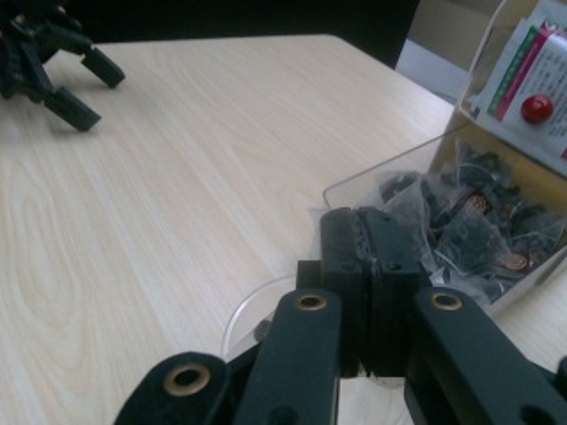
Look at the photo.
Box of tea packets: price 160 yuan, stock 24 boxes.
Prompt: Which is closer: the point at (535, 108), pixel (410, 181)? Format: JSON
Response: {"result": "point at (535, 108)"}

Prompt: Who's farther from the camera here, the point at (475, 227) or pixel (286, 224)? Format: JSON
Response: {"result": "pixel (286, 224)"}

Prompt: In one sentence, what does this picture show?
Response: A black robotic gripper is held over a light wood-grain table, next to an open container of small clear packets with dark contents.

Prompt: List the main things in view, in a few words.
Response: Black gripper, wooden table, container of packets, clear round item, another black mechanical part

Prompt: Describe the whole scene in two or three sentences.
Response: A light wood-grain tabletop fills most of the view, with black gripper fingers reaching in from the bottom. On the right is an open container of small clear packets holding something dark, with a printed white packet behind them. Another black mechanical part shows at the upper left, and a clear round item sits partly hidden behind the gripper.

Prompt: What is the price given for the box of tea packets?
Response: The price given is 160 yuan.

